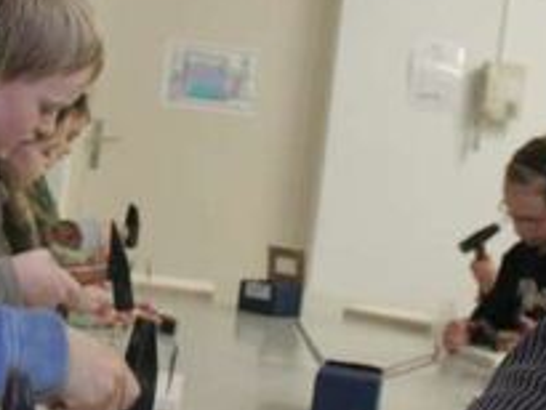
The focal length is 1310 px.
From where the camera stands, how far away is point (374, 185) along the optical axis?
232 inches

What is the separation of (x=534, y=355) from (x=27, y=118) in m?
1.15

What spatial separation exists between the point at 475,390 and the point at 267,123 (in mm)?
3350

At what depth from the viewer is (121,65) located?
6013 mm

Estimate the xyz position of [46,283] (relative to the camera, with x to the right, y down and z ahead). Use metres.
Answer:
(-0.34, 0.12, 1.97)

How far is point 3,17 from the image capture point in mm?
1099

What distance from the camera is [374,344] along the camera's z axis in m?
3.49

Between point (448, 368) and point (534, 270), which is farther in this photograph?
point (534, 270)

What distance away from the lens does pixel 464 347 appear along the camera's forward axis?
3305 millimetres

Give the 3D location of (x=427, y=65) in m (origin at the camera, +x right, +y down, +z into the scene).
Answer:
(0.68, -0.62, 5.88)

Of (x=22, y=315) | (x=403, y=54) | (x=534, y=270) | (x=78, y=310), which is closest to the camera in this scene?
(x=22, y=315)

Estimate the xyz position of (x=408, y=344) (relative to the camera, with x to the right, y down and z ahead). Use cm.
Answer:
(36, 37, 363)

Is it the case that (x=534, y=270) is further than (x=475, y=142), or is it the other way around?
(x=475, y=142)

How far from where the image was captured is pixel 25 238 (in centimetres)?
273

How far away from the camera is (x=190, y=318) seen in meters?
3.40

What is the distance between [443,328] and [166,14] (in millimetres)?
2803

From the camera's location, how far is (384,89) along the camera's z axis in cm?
588

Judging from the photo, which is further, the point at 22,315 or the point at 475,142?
the point at 475,142

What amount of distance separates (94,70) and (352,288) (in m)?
3.80

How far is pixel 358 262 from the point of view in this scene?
5916mm

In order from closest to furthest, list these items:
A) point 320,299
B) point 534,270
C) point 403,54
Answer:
point 534,270 → point 320,299 → point 403,54

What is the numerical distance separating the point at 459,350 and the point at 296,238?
2.84 m

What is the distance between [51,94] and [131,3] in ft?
13.0
